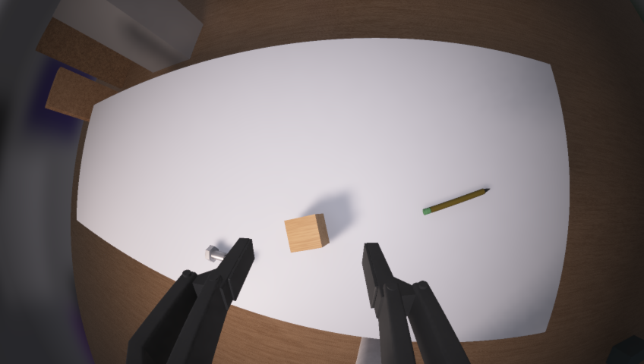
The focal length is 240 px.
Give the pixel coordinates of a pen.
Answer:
(454,201)

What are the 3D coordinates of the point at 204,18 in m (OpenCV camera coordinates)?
(-1.187, -1.655, 1.792)

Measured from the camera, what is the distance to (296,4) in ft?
4.943

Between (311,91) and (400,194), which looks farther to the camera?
(311,91)

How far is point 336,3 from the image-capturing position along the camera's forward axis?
1.420 metres

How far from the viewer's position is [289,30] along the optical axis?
1486 mm

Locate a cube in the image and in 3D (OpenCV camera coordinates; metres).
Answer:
(307,232), at (-0.023, 0.079, 0.357)

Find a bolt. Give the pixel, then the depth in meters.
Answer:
(214, 254), 0.429 meters

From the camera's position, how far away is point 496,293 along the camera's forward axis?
1.021ft

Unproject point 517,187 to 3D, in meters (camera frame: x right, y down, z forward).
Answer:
(0.347, 0.010, 0.323)

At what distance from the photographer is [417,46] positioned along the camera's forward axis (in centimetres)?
39.6

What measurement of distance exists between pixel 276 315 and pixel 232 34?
205.2cm

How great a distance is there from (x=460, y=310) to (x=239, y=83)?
64.7 centimetres

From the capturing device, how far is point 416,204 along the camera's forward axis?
37.0 centimetres

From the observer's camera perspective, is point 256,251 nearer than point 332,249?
No

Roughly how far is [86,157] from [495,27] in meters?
2.560

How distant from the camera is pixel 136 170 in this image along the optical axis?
1.852 feet

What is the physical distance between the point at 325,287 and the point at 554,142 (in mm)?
535

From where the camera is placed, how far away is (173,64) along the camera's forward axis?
5.855 feet

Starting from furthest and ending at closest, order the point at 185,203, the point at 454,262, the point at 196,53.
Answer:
the point at 196,53 > the point at 185,203 > the point at 454,262
